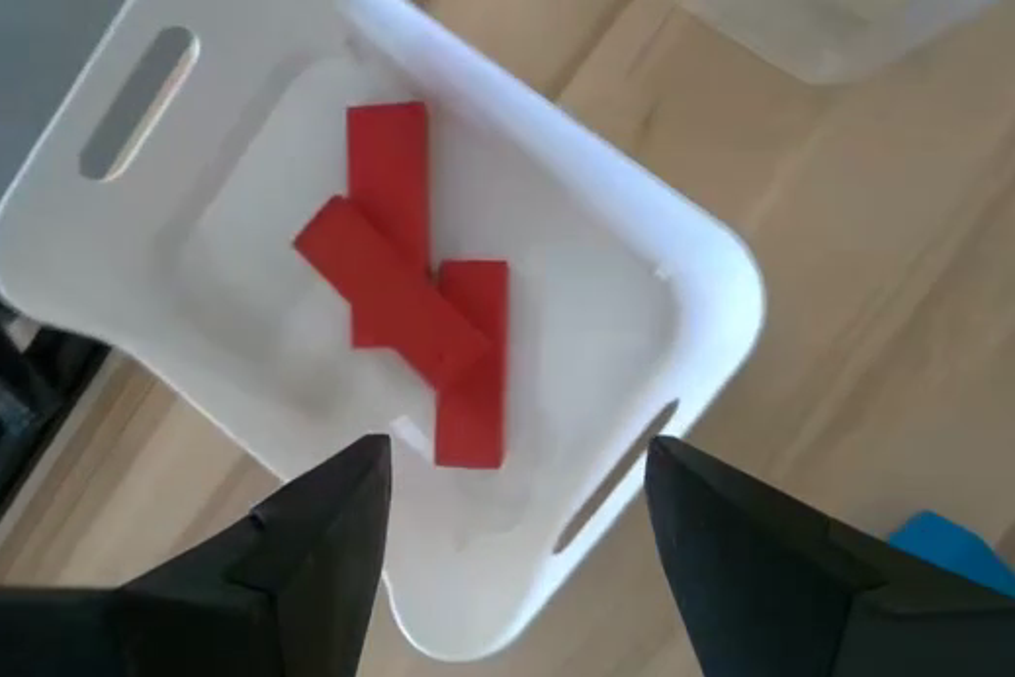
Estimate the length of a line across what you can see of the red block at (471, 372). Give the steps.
Actual size ≈ 7.6 cm
Edges: (469, 466), (474, 261)
Apparent size = √((474 - 469)² + (466 - 261)²) = 205 px
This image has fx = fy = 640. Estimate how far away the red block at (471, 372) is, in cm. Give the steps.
Depth = focal length · actual size / apparent size = 640 · 7.6 / 205 = 23.7 cm
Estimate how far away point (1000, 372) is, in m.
0.223
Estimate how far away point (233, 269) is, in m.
0.262
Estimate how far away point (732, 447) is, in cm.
23.8
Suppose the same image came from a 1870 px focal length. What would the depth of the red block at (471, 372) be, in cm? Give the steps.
Depth = focal length · actual size / apparent size = 1870 · 7.6 / 205 = 69.3 cm
